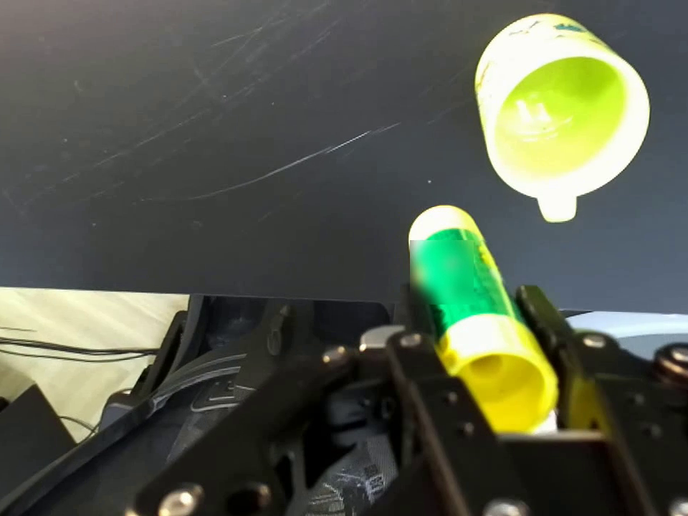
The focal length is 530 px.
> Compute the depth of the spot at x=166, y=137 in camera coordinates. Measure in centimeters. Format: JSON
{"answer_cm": 42.5}
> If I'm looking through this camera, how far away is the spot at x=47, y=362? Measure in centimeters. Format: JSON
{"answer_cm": 185.7}
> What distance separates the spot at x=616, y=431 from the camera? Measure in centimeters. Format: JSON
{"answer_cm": 8.6}
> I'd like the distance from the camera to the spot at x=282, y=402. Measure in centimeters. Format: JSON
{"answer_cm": 10.4}
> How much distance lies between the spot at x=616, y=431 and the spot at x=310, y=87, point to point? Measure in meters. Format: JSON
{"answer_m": 0.346}
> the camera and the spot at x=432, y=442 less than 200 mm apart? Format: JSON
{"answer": true}
